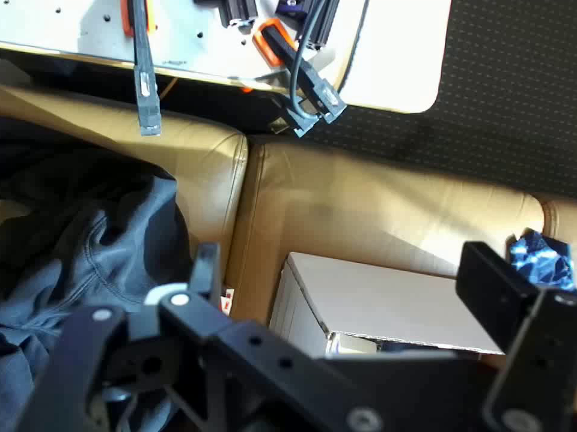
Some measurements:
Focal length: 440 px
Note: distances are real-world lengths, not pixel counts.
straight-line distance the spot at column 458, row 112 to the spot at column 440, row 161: 15 cm
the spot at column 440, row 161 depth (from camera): 128 cm
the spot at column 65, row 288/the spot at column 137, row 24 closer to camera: the spot at column 137, row 24
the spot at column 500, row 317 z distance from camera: 14 cm
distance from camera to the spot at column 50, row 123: 61 cm
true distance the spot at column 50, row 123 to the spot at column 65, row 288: 26 cm
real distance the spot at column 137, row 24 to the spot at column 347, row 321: 37 cm
